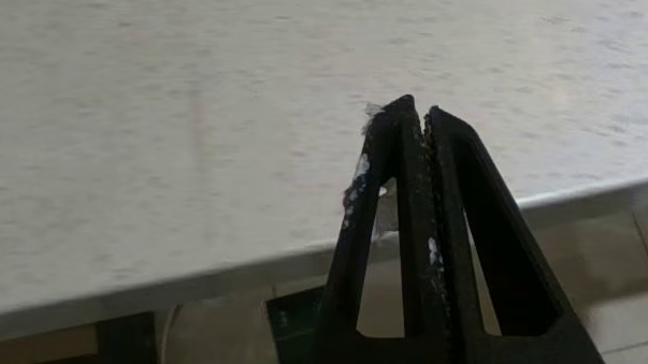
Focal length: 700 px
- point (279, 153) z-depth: 11.6 in
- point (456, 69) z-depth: 12.0 in
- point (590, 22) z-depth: 12.3 in
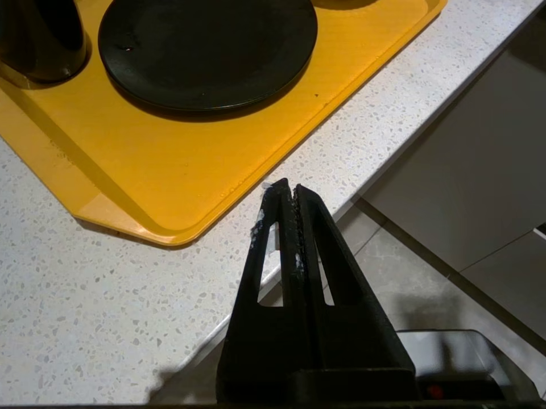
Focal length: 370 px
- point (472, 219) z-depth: 34.7 in
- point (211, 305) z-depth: 10.3 in
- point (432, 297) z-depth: 44.8 in
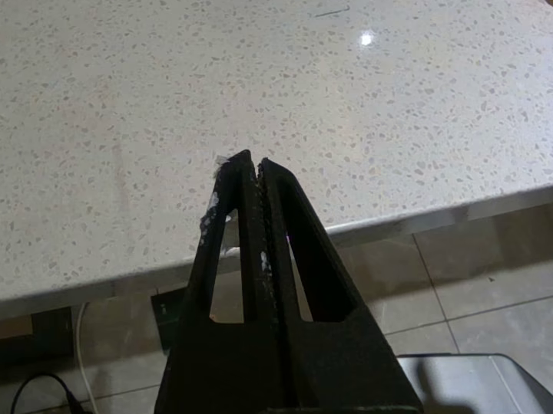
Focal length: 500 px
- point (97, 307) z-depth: 43.4 in
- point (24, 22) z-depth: 12.8 in
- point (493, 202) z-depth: 12.4 in
